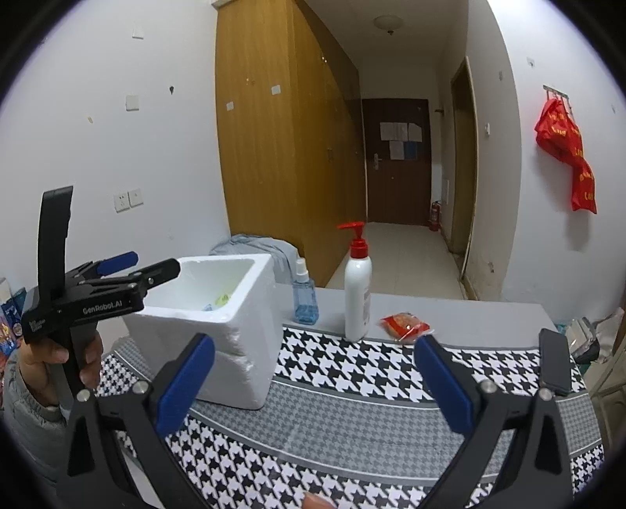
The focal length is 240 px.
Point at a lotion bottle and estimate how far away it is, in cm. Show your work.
Pixel: (357, 280)
Edges: (344, 282), (370, 280)
Span in pixels = sqrt((370 - 344)^2 + (282 - 280)^2) = 26 px
True span: about 4.1 cm
Distance = focal length * true span / span in pixels = 240 * 4.1 / 26 = 37.8 cm
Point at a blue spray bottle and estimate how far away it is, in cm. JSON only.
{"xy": [305, 303], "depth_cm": 44.2}
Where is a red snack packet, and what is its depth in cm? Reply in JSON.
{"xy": [405, 327], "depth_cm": 38.3}
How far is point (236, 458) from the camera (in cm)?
21.0
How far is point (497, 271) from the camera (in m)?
1.17
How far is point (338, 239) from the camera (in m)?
2.35
